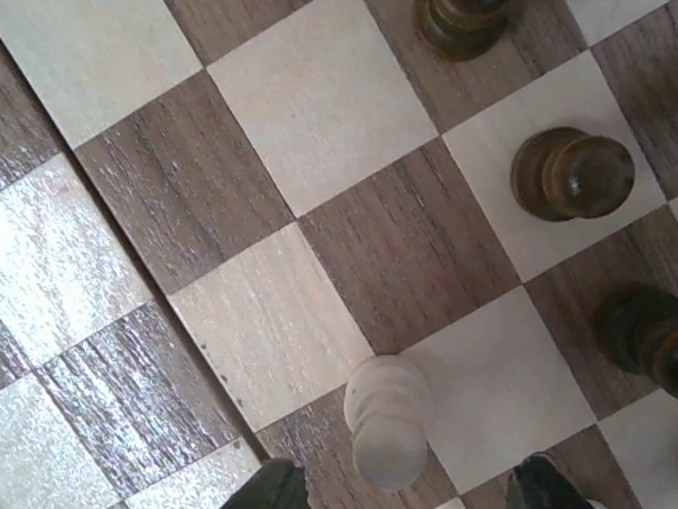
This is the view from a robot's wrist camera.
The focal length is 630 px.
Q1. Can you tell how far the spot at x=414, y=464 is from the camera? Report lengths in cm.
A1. about 9.0 centimetres

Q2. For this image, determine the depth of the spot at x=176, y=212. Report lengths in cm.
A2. about 11.6 centimetres

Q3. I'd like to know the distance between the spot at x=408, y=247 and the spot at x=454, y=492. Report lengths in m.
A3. about 0.048 metres

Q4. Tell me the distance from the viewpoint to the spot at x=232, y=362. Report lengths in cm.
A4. about 11.9 centimetres

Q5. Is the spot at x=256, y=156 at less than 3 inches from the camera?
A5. nope

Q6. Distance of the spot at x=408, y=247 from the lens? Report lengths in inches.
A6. about 4.4 inches

